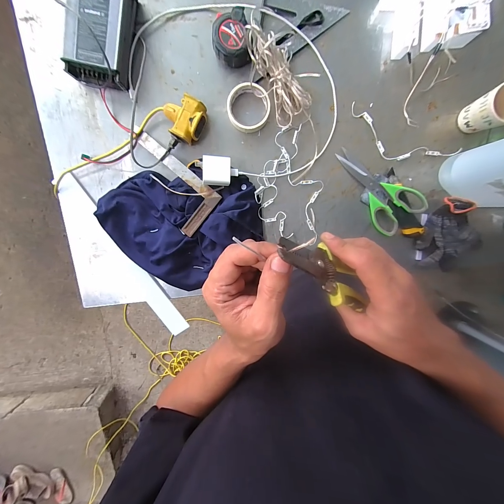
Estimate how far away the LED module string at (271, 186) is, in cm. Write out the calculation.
Edges: (300, 126), (286, 236)
Real size: about 25.0 cm
Size in pixels = sqrt((300 - 286)^2 + (236 - 126)^2) = 111 px
Focal length: about 230 px
Depth = focal length * real size / size in pixels = 230 * 25.0 / 111 = 51.8 cm
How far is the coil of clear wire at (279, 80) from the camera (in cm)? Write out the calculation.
Edges: (252, 23), (292, 125)
Real size: about 22.3 cm
Size in pixels = sqrt((292 - 252)^2 + (125 - 23)^2) = 110 px
Depth = focal length * real size / size in pixels = 230 * 22.3 / 110 = 46.6 cm
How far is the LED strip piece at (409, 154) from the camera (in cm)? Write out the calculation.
Edges: (351, 105), (460, 153)
Real size: about 26.3 cm
Size in pixels = sqrt((460 - 351)^2 + (153 - 105)^2) = 119 px
Depth = focal length * real size / size in pixels = 230 * 26.3 / 119 = 50.8 cm
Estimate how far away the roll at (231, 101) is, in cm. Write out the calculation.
Edges: (248, 82), (248, 133)
Real size: about 10.8 cm
Size in pixels = 133 - 82 = 51 px
Depth = focal length * real size / size in pixels = 230 * 10.8 / 51 = 48.7 cm
